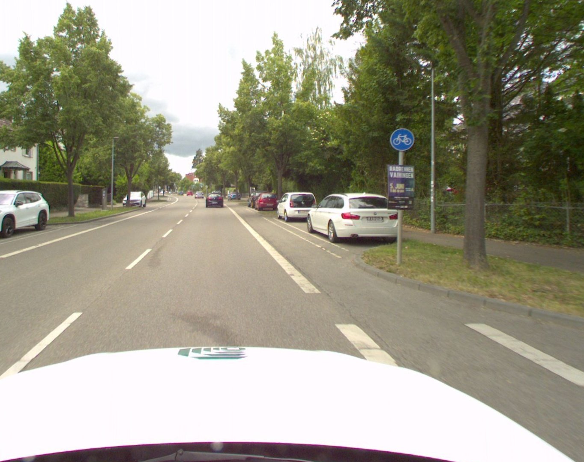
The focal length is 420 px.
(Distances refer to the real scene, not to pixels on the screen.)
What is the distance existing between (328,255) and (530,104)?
7.59 m

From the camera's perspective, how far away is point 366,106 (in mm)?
16946

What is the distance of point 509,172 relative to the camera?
603 inches

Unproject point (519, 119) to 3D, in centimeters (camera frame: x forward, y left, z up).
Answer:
(1398, -662, 338)

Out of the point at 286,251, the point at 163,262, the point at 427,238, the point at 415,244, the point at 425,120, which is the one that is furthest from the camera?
the point at 425,120

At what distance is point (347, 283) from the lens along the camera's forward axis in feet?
24.0

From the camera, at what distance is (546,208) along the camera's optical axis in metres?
12.1

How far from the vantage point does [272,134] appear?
26.2 m

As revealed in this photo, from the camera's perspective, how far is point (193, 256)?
9.65 m

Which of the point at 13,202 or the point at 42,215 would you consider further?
the point at 42,215

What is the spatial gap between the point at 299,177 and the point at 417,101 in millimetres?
17584

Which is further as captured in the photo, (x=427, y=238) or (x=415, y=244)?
(x=427, y=238)

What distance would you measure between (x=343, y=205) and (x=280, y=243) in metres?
2.08

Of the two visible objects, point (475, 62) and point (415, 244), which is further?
point (415, 244)

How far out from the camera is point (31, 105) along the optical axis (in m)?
17.3

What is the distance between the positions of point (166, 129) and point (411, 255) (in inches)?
1256

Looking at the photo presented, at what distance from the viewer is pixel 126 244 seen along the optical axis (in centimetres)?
1161

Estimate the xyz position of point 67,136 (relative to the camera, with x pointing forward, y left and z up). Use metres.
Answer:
(18.78, 11.30, 4.61)

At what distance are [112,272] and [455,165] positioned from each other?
12155mm

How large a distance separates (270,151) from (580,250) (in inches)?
791

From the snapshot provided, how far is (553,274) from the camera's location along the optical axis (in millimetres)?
7867

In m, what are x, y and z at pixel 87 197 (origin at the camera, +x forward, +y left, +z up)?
(33.50, 17.98, 2.81)

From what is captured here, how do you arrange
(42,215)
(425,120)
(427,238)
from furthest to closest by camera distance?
(425,120) > (42,215) > (427,238)
